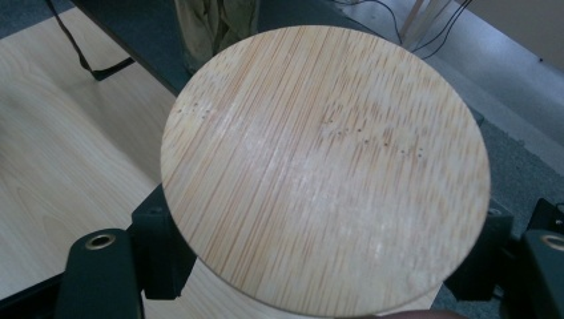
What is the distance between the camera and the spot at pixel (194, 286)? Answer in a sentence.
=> The estimated depth of the spot at pixel (194, 286) from the camera is 14.0 inches.
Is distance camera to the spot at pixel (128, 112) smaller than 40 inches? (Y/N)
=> Y
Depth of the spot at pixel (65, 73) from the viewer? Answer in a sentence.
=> From the lens, the spot at pixel (65, 73) is about 18.1 inches away.
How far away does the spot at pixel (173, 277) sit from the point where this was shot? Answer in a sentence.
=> The estimated depth of the spot at pixel (173, 277) from the camera is 3.1 inches.
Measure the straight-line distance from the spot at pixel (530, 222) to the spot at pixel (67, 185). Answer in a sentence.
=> The Euclidean distance from the spot at pixel (530, 222) to the spot at pixel (67, 185) measures 58.0 inches.
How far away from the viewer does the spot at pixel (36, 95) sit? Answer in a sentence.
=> The range from the camera to the spot at pixel (36, 95) is 17.2 inches.
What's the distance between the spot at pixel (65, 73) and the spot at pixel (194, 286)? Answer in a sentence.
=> In the real scene, the spot at pixel (65, 73) and the spot at pixel (194, 286) are separated by 15.5 inches, point to point.
